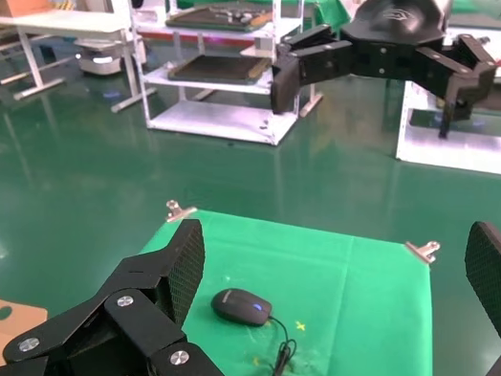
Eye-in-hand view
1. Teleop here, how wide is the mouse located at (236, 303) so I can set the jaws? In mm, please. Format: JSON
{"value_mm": 50}
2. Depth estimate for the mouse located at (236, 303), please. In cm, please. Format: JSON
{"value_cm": 65.3}
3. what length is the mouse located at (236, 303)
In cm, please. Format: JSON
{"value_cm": 9.5}
